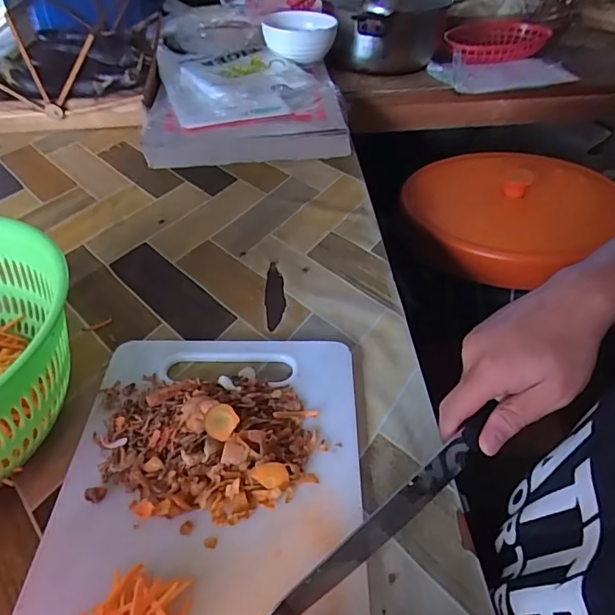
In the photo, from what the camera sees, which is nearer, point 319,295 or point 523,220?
point 319,295

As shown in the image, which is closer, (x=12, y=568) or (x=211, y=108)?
(x=12, y=568)

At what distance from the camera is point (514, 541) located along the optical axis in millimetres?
307

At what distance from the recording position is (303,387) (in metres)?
0.391

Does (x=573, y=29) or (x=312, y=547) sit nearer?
(x=312, y=547)

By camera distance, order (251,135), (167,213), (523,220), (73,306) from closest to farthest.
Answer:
(73,306) < (167,213) < (251,135) < (523,220)

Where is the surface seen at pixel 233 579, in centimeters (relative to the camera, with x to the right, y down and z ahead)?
(-4.4, 15.9, 29.0)

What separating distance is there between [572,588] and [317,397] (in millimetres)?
201

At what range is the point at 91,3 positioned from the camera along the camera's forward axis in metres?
0.911

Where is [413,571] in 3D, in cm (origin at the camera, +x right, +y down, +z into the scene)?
(6.4, 15.9, 30.1)

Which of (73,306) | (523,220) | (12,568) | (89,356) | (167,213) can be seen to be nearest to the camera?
(12,568)

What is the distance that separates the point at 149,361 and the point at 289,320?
127mm

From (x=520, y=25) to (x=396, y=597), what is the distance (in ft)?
3.619

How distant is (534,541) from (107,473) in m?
0.271

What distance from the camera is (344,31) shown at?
0.824 m

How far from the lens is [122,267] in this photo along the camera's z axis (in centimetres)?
51.0

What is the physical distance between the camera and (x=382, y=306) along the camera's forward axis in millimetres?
468

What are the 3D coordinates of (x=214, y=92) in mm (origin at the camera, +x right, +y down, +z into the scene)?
(-140, -322, 736)

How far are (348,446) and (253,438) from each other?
68 millimetres

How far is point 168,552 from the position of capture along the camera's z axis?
0.984 ft

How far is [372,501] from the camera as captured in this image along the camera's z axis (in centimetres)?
33.3

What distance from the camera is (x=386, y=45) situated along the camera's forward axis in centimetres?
85.7

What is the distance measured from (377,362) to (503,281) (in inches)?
12.80
